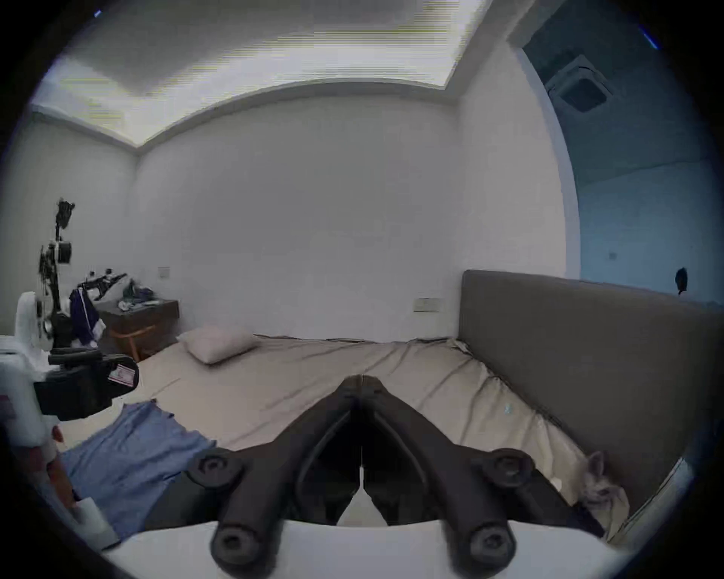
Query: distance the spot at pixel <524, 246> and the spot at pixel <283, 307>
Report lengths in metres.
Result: 1.457 metres.
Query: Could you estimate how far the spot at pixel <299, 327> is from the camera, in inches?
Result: 56.2 inches.
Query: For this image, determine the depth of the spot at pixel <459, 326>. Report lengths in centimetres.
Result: 136.8 centimetres.
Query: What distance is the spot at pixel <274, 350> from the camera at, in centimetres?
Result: 121.2 centimetres.
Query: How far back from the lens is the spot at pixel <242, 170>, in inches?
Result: 50.8 inches.
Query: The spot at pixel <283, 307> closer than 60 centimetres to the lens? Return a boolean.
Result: False
